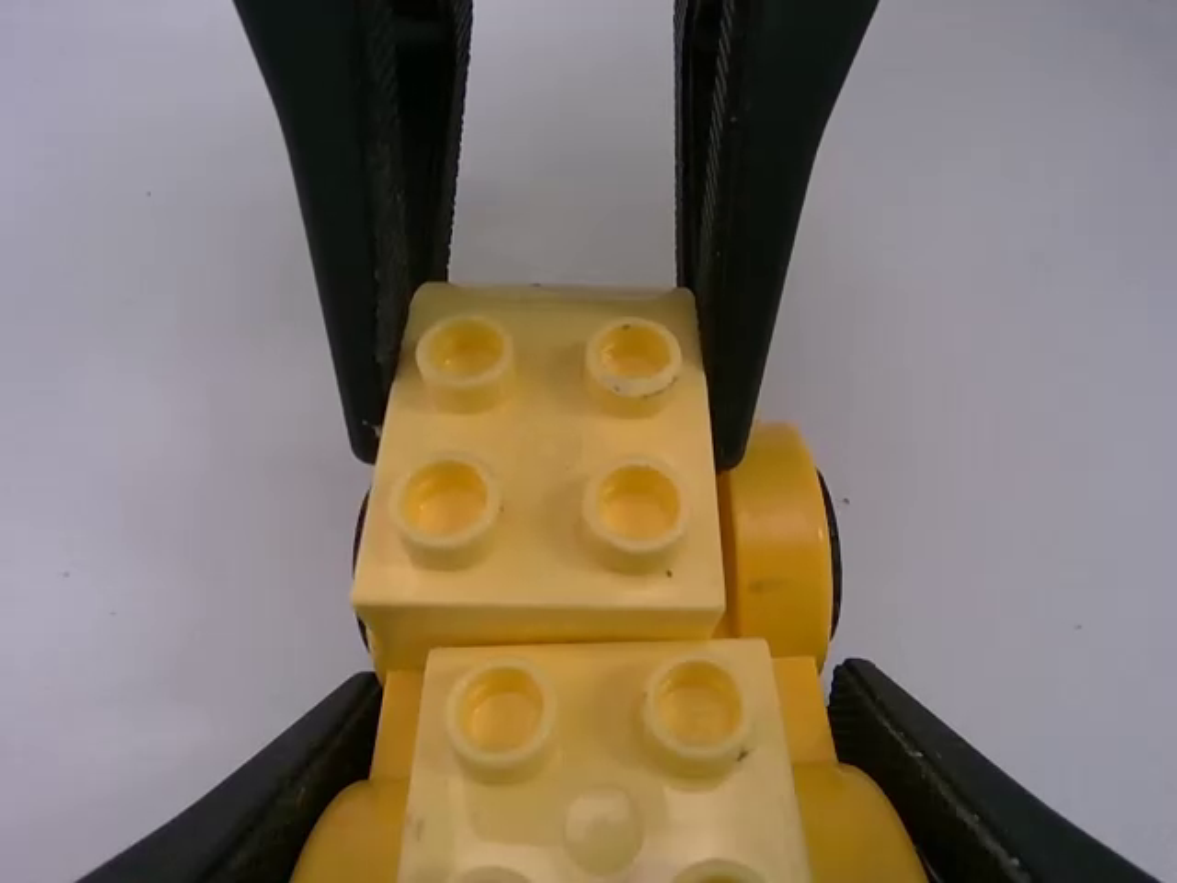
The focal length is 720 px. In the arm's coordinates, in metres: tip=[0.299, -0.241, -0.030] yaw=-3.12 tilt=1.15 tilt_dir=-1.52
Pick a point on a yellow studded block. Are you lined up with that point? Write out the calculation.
Yellow studded block: at (600, 773)
Spot straight below the gripper: (608, 709)
Gap right in the image ≈ 0.003 m
Gap up in the image ≈ -0.018 m
Image right, in the arm's axes = (cos(yaw), sin(yaw)) = (cos(-3.12), sin(-3.12)) = (-1.000, -0.022)
Image up, in the arm's axes = (-sin(yaw), cos(yaw)) = (0.022, -1.000)
Move = gap right × image right + gap up × image up = 0.003 × (-1.000, -0.022) + (-0.018) × (0.022, -1.000) = (-0.003, 0.018) m
Target = tip + move = (0.299, -0.241) + (-0.003, 0.018) = (0.296, -0.223) m
Length of the move = √((-0.003)² + 0.018²) = 0.018 m
Lined up (within 0.02 m)? 0.018 < 0.02, so yes
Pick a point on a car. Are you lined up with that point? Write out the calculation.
Car: at (777, 550)
Spot straight below the gripper: (608, 709)
Gap right in the image ≈ 0.021 m
Gap up in the image ≈ 0.009 m
Image right, in the arm's axes = (cos(yaw), sin(yaw)) = (cos(-3.12), sin(-3.12)) = (-1.000, -0.022)
Image up, in the arm's axes = (-sin(yaw), cos(yaw)) = (0.022, -1.000)
Move = gap right × image right + gap up × image up = 0.021 × (-1.000, -0.022) + 0.009 × (0.022, -1.000) = (-0.021, -0.009) m
Target = tip + move = (0.299, -0.241) + (-0.021, -0.009) = (0.278, -0.250) m
Length of the move = √((-0.021)² + (-0.009)²) = 0.023 m
Lined up (within 0.02 m)? 0.023 ≥ 0.02, so no
